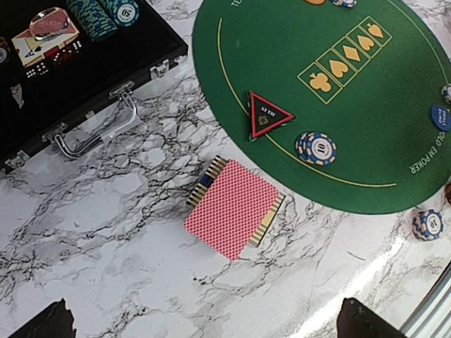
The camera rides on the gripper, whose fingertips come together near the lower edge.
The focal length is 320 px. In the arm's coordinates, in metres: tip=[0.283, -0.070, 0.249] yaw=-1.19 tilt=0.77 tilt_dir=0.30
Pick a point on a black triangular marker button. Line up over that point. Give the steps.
Black triangular marker button: at (269, 116)
Where the gripper would land: (190, 283)
Offset right in the image ≈ 0.098 m
Offset up in the image ≈ 0.190 m
Image right, in the arm's axes = (cos(yaw), sin(yaw)) = (cos(-1.19), sin(-1.19)) = (0.372, -0.928)
Image up, in the arm's axes = (-sin(yaw), cos(yaw)) = (0.928, 0.372)
Move = offset right · image right + offset up · image up = 0.098 · (0.372, -0.928) + 0.190 · (0.928, 0.372) = (0.213, -0.020) m
New position = tip + move = (0.283, -0.070) + (0.213, -0.020) = (0.496, -0.090) m
Distance to move = √(0.213² + (-0.020)²) = 0.214 m
Already lined up (within 0.02 m)? 0.214 ≥ 0.02, so no
